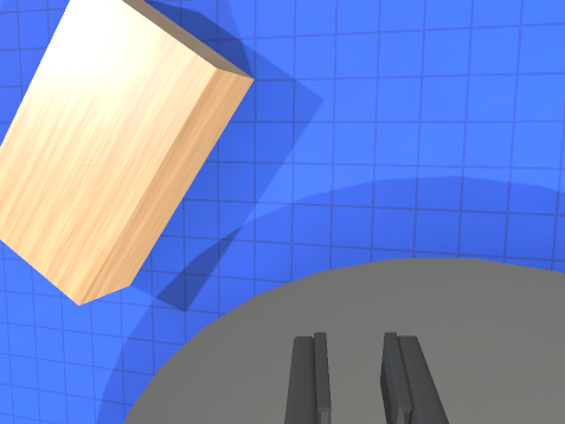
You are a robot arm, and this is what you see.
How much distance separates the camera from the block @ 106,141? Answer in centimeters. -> 19.1
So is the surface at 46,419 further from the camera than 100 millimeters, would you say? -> yes
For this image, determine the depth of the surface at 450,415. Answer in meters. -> 0.194
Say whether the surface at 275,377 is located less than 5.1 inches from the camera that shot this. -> no
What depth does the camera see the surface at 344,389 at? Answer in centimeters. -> 20.0
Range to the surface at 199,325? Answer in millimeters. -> 224
